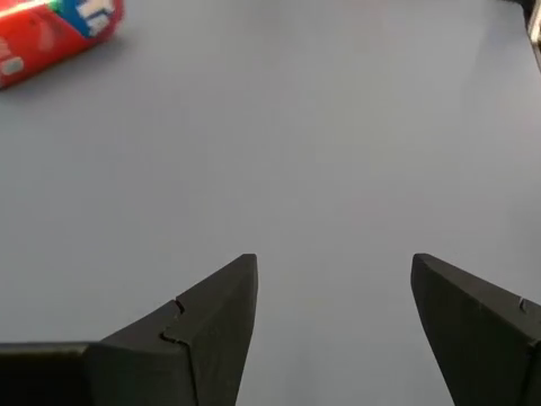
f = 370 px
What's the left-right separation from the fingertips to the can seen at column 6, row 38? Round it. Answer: 21 cm to the left
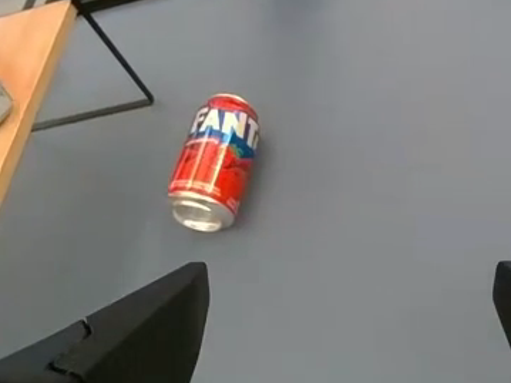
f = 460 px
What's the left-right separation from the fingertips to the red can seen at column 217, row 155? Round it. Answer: 9 cm to the left
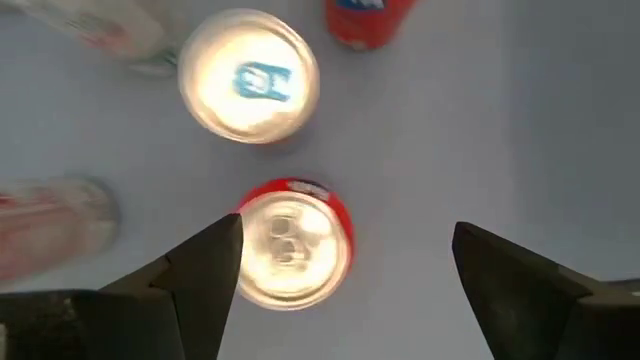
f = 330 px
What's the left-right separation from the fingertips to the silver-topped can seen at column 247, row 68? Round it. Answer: 4 cm to the left
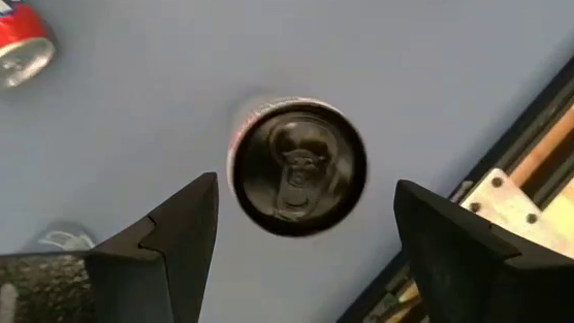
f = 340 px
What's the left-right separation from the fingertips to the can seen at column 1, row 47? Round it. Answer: 17 cm to the left
